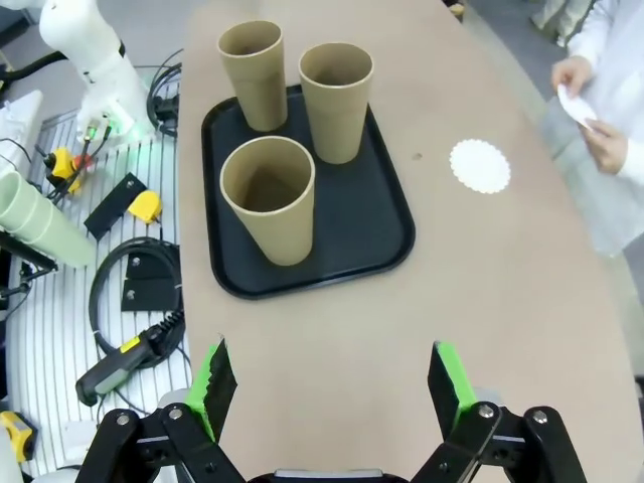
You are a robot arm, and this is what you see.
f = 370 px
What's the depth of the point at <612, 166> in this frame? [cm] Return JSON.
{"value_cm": 46.9}
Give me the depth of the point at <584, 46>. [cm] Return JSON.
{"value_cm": 49.7}
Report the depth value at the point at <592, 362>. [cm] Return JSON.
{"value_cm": 39.3}
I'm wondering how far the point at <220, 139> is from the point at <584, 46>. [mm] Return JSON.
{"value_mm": 693}
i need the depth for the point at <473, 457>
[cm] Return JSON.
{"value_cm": 7.2}
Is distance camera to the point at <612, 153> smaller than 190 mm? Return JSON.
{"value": false}
